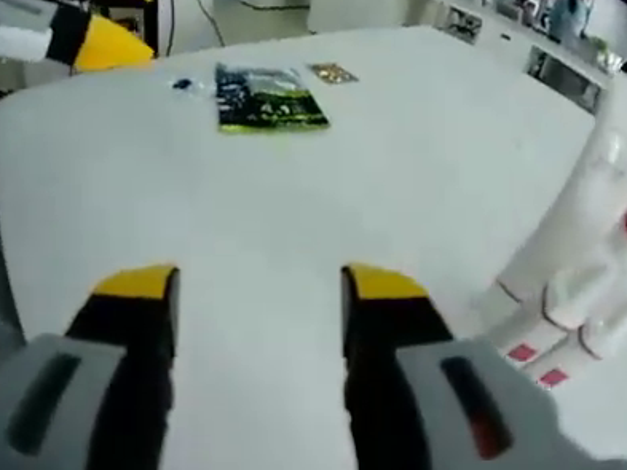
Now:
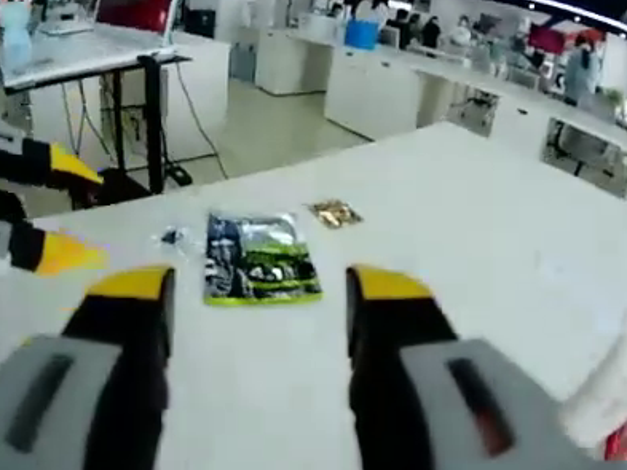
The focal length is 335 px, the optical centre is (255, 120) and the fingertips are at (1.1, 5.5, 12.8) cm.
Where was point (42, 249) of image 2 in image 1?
[85, 32]
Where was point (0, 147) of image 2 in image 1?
out of view
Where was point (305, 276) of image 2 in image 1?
[309, 112]
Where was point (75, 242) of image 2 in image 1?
[122, 35]
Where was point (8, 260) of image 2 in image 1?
[48, 39]
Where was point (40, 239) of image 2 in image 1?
[85, 21]
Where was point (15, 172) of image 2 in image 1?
out of view
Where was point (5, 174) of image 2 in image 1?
out of view
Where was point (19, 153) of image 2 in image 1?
out of view
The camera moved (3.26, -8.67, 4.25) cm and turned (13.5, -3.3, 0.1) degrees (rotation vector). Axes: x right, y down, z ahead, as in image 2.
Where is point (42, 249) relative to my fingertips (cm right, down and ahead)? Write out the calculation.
In image 1: (85, 32)
Lens distortion: too large to triangulate
Depth by eye ≈ 15.6 cm
Right of the camera ≈ -12.5 cm
Down from the camera ≈ 7.6 cm
Offset = (right, down, depth) - fingertips = (-12.5, 7.6, 15.6) - (1.1, 5.5, 12.8) = (-13.6, 2.1, 2.8) cm
Is that point where the fingertips would close? no
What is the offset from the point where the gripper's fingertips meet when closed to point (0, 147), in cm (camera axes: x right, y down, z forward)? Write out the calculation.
In image 1: out of view, so can't triangulate
Depth by eye ≈ 17.0 cm
Right of the camera ≈ -16.5 cm
Down from the camera ≈ 1.8 cm
Offset = (right, down, depth) - fingertips = (-16.5, 1.8, 17.0) - (1.1, 5.5, 12.8) = (-17.6, -3.7, 4.2) cm
Is that point where the fingertips would close? no
